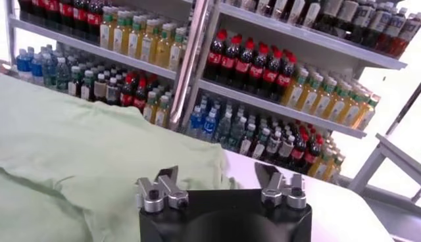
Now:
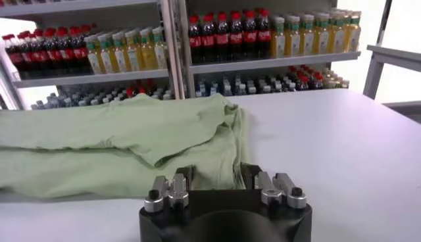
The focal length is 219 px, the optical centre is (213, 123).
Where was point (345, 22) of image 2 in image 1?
[363, 100]
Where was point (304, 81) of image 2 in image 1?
[304, 139]
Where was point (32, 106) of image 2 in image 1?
[21, 50]
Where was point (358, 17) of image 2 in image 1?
[376, 101]
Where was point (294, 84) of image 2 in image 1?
[293, 138]
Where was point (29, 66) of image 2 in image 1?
[35, 9]
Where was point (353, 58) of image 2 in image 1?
[358, 136]
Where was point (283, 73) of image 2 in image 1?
[286, 121]
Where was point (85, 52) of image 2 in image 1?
[99, 21]
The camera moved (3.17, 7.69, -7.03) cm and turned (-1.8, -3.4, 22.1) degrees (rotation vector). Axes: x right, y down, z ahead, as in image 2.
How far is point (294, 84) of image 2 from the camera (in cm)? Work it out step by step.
Same point in image 1: (293, 138)
Lens distortion: small
Corrected for the turn = (293, 138) rotated by (1.8, 3.4, -22.1) degrees = (306, 97)
Disparity in y = 97 - 84 = 13 px
Pixels from centre = 97 - 123 = -26 px
Depth = (focal length · move down - pixels from centre · move ahead) / disparity = (219 · 7.69 - (-26) · (-7.03)) / 13 = (1684.11 - 182.78) / 13 = 1501.33 / 13 = 115.5 cm
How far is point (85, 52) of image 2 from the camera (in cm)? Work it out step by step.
Same point in image 1: (99, 21)
Lens distortion: small
Corrected for the turn = (99, 21) rotated by (1.8, 3.4, -22.1) degrees = (83, 63)
Disparity in y = 63 - 52 = 11 px
Pixels from centre = 63 - 123 = -60 px
Depth = (focal length · move down - pixels from centre · move ahead) / disparity = (219 · 7.69 - (-60) · (-7.03)) / 11 = (1684.11 - 421.8) / 11 = 1262.31 / 11 = 114.8 cm
